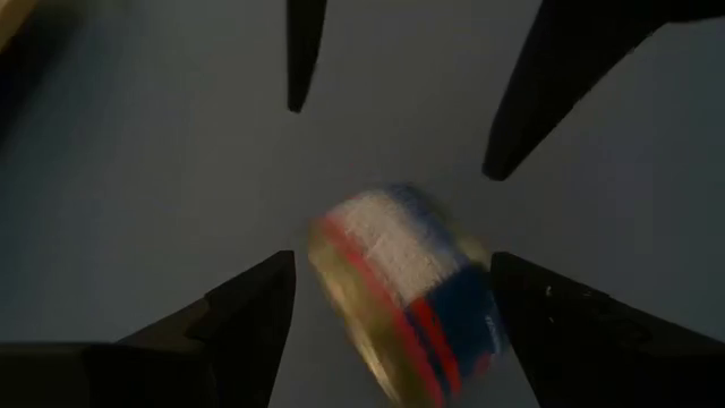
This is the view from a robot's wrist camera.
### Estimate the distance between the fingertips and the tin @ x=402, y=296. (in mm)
Something like 8 millimeters.

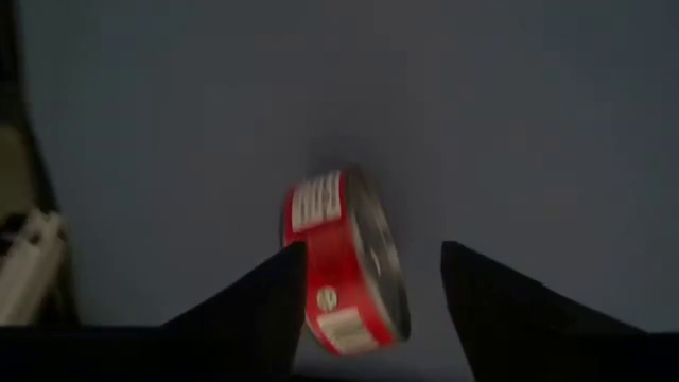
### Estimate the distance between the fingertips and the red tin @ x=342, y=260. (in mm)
Something like 19 millimeters.

